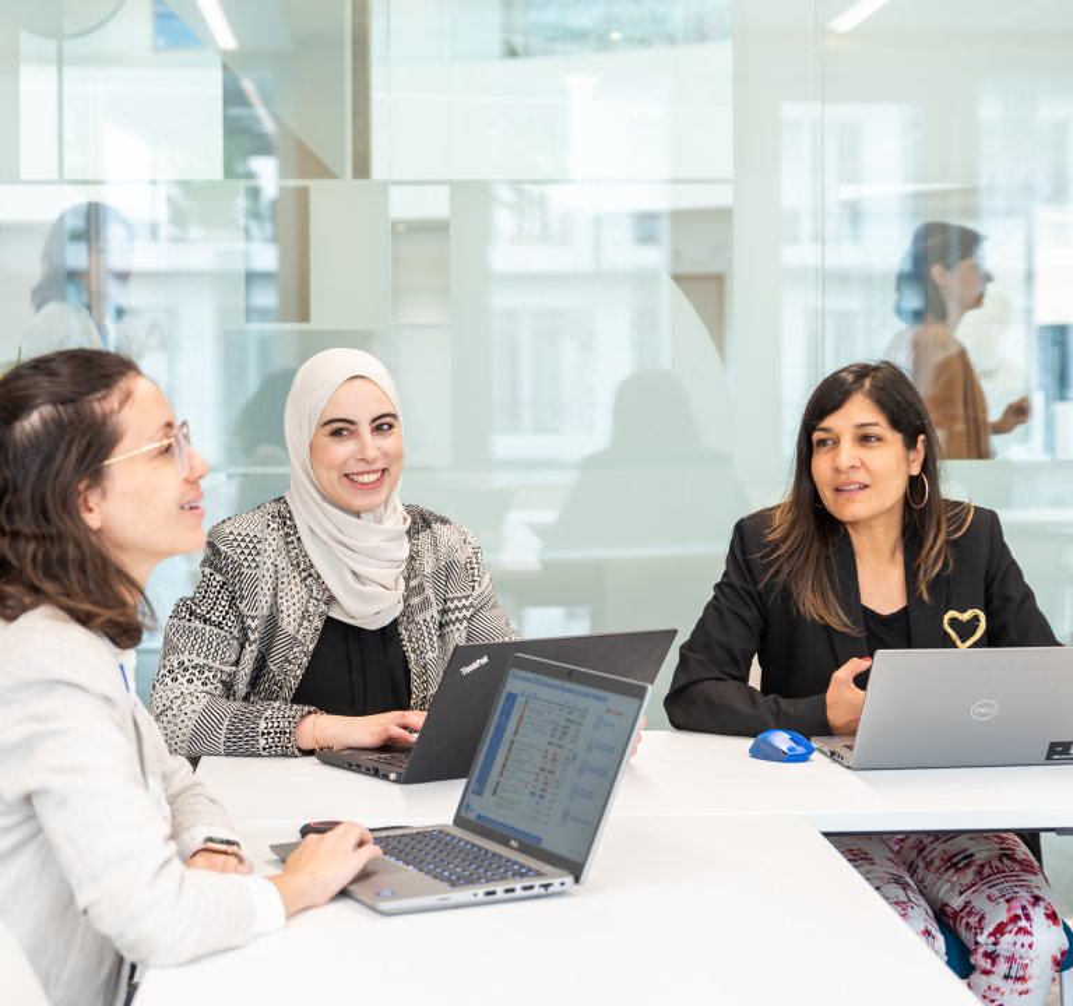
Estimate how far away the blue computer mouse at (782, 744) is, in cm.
243.9
